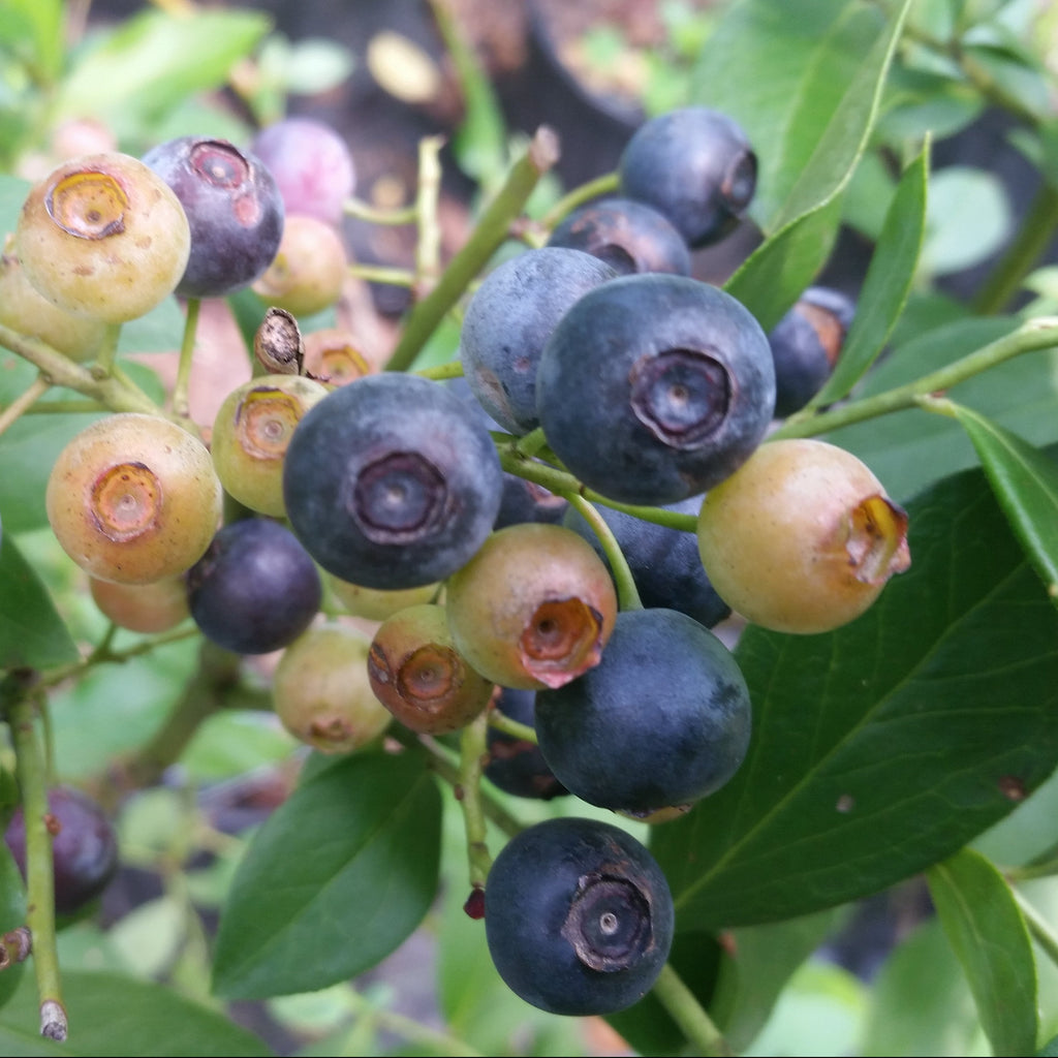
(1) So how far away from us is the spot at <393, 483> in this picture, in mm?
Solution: Its depth is about 99 mm.
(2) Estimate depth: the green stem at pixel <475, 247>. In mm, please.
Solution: About 152 mm from the camera.
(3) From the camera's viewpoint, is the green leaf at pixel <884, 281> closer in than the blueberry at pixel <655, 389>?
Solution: no
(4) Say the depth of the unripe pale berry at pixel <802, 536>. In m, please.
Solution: About 0.105 m.
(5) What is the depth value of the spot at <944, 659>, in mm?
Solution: Roughly 131 mm from the viewpoint.
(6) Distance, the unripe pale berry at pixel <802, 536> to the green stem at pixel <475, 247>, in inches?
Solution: They're about 2.3 in apart.
